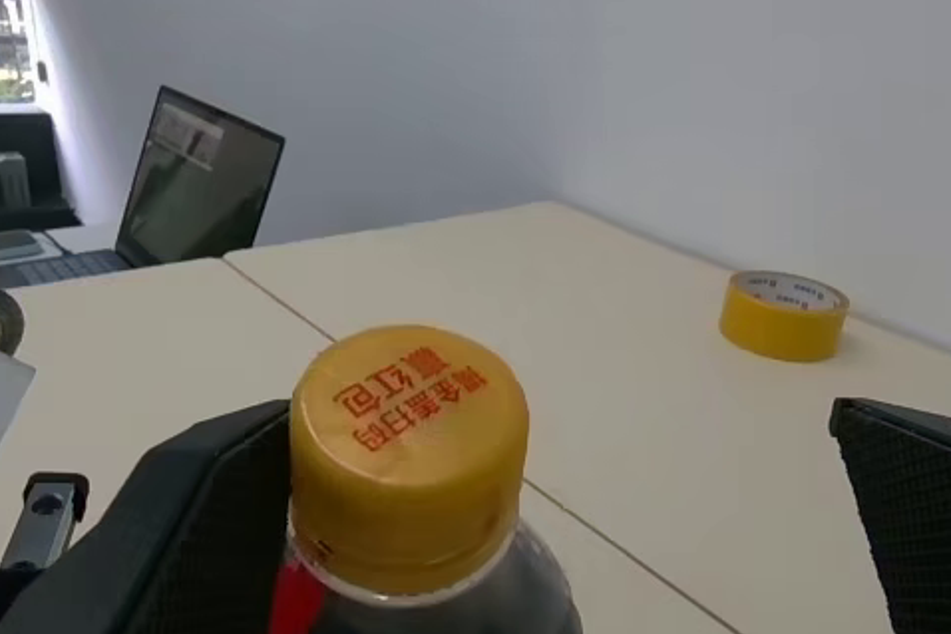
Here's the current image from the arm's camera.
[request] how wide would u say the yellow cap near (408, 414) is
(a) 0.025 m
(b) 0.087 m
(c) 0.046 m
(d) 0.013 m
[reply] a
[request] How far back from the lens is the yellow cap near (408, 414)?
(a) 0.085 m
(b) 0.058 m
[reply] a
